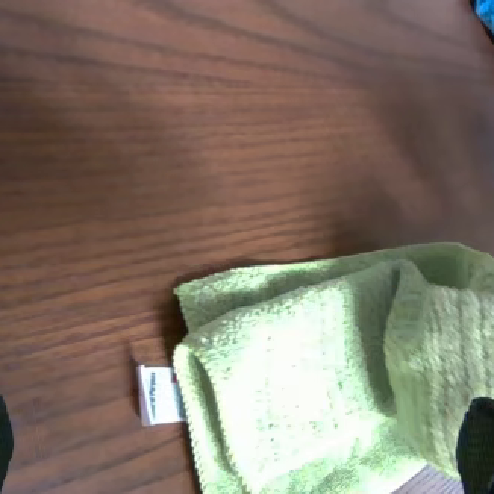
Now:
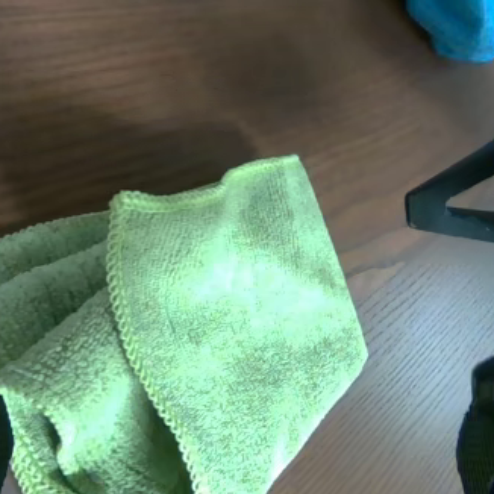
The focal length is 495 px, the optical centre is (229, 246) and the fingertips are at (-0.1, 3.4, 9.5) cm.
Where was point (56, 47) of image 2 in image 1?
[262, 116]
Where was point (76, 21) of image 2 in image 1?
[278, 96]
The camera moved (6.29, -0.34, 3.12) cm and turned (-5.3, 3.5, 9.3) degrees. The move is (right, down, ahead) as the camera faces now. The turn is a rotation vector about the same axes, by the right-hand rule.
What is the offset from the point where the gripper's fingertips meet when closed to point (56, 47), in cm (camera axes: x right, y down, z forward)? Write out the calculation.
In image 1: (262, 116)
Lens distortion: small
Without the rotation = (262, 116) rotated by (5.3, -3.5, -9.3) degrees = (207, 65)
Parallax in x = 207 - 56 = 151 px
Pixels from centre = 207 - 229 = -22 px
Depth = (focal length * move right - pixels from centre * move ahead) / parallax = (495 * 6.29 - (-22) * 3.12) / 151 = (3113.55 - (-68.64)) / 151 = 3182.19 / 151 = 21.1 cm
Right of the camera = (x - centre x) * depth / focal length = (56 - 229) * 21.1 / 495 = -7.4 cm
Down from the camera = (y - centre y) * depth / focal length = (47 - 246) * 21.1 / 495 = -8.5 cm
Offset = (right, down, depth) - fingertips = (-7.4, -8.5, 21.1) - (-0.1, 3.4, 9.5) = (-7.3, -11.9, 11.6) cm
Would the fingertips close on that exact spot? no
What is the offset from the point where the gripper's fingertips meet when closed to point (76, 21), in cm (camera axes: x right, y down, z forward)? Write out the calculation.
In image 1: (278, 96)
Lens distortion: small
Without the rotation = (278, 96) rotated by (5.3, -3.5, -9.3) degrees = (219, 41)
Parallax in x = 219 - 76 = 143 px
Pixels from centre = 219 - 229 = -10 px
Depth = (focal length * move right - pixels from centre * move ahead) / parallax = (495 * 6.29 - (-10) * 3.12) / 143 = (3113.55 - (-31.2)) / 143 = 3144.75 / 143 = 22.0 cm
Right of the camera = (x - centre x) * depth / focal length = (76 - 229) * 22.0 / 495 = -6.8 cm
Down from the camera = (y - centre y) * depth / focal length = (21 - 246) * 22.0 / 495 = -10.0 cm
Offset = (right, down, depth) - fingertips = (-6.8, -10.0, 22.0) - (-0.1, 3.4, 9.5) = (-6.7, -13.4, 12.5) cm
Would the fingertips close on that exact spot? no
